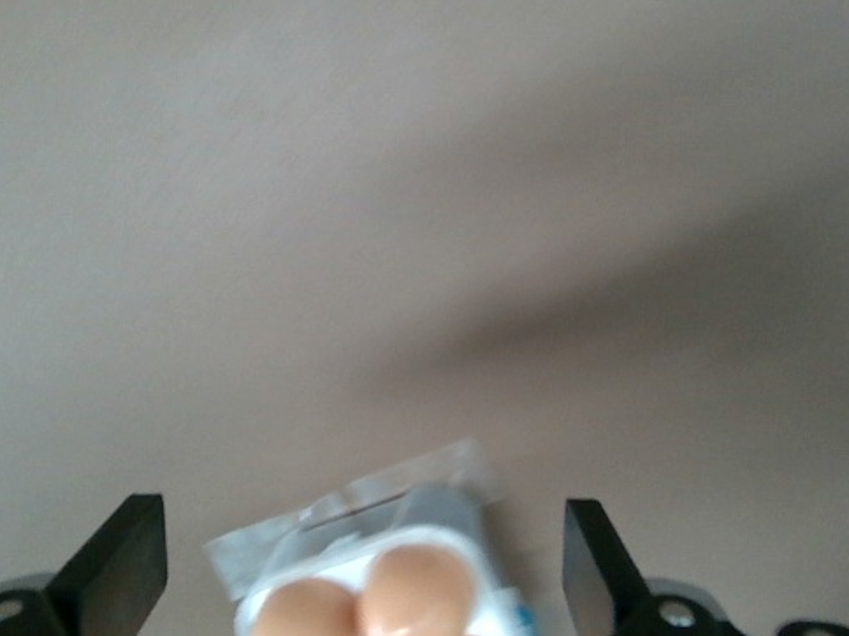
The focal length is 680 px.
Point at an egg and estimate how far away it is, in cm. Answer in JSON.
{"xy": [417, 596], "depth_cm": 24.2}
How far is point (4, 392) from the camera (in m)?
0.292
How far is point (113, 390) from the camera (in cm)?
28.6
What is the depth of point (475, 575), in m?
0.249
